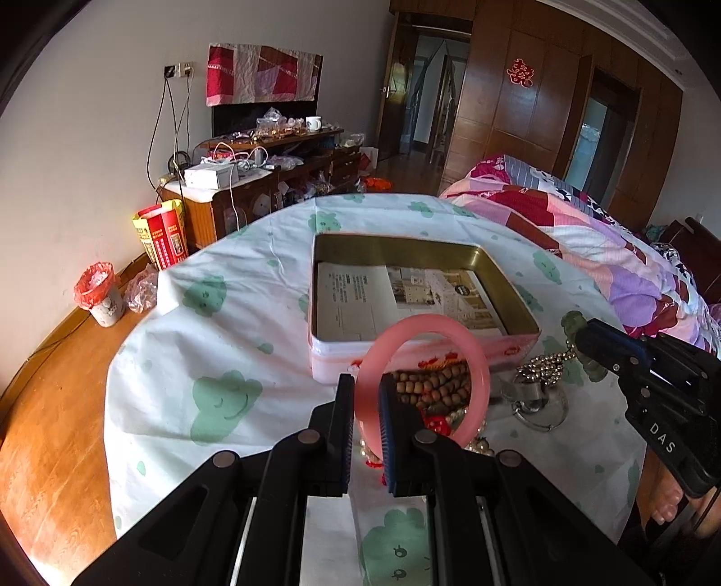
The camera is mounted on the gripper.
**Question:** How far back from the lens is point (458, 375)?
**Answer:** About 0.197m

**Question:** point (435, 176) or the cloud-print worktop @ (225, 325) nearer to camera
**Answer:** The cloud-print worktop @ (225, 325)

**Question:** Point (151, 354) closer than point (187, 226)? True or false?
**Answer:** True

